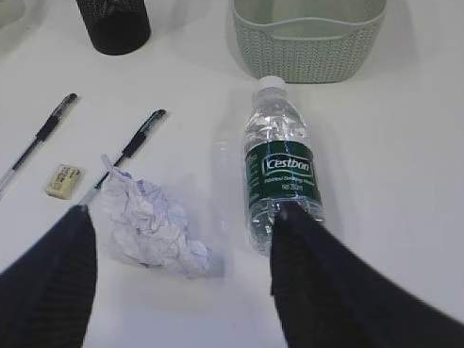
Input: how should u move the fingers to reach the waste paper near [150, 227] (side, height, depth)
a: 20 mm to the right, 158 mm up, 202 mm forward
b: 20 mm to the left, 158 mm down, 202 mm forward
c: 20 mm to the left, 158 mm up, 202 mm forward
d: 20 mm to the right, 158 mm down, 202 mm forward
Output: b
